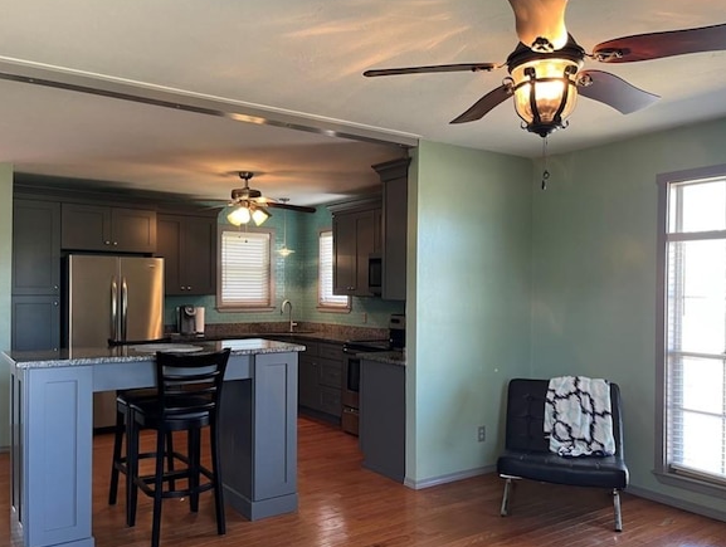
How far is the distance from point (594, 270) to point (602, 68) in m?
1.96

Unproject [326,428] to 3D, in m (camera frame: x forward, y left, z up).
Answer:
(6.28, 0.38, -1.63)

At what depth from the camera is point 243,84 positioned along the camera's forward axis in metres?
3.20

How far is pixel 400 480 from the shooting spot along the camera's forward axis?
4464 mm

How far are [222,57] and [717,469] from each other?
3821 mm

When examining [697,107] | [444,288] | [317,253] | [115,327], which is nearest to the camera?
[697,107]

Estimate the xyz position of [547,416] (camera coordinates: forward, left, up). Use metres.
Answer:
(4.13, -1.29, -1.00)

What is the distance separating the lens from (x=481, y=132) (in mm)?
4184

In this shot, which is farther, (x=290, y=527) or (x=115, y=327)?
(x=115, y=327)

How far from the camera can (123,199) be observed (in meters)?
6.38

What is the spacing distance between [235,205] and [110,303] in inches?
71.4

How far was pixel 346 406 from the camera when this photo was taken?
19.9 ft

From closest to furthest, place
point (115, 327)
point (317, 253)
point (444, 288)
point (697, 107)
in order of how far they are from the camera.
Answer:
point (697, 107) → point (444, 288) → point (115, 327) → point (317, 253)

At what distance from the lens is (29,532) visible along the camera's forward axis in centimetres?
304

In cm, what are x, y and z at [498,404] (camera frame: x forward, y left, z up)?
(479, -109, -105)

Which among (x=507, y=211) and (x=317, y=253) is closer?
(x=507, y=211)

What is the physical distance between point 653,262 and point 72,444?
3815 mm

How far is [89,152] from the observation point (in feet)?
15.7

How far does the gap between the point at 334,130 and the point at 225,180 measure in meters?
2.30

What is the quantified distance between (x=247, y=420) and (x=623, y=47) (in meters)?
2.95

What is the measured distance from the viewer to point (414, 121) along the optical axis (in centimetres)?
390

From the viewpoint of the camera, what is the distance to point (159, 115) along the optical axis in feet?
12.3
